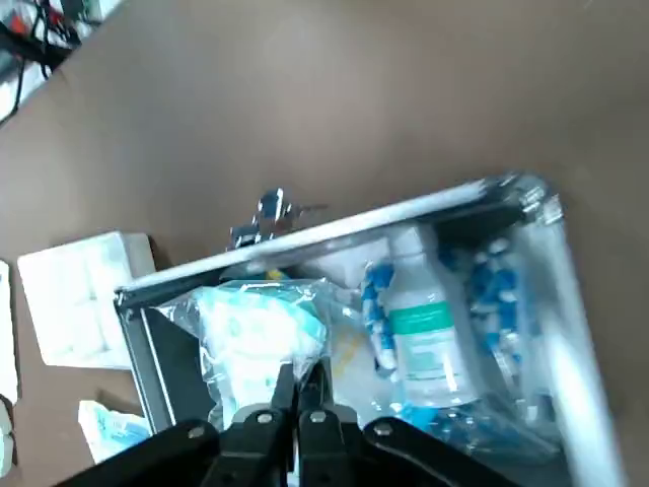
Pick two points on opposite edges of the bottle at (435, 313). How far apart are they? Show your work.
Actual size ≈ 4.2 cm
Endpoints: (389, 324), (466, 307)
Size in the image = √((466 − 389)² + (324 − 307)²) = 79 px
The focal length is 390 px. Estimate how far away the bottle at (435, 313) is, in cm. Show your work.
Distance = focal length × actual size / size in the image = 390 × 4.2 / 79 = 20.7 cm
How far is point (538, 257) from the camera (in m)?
0.128
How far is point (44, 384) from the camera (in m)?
0.589
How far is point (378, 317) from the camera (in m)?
0.243
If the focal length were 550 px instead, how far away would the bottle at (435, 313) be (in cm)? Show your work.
Distance = focal length × actual size / size in the image = 550 × 4.2 / 79 = 29.2 cm
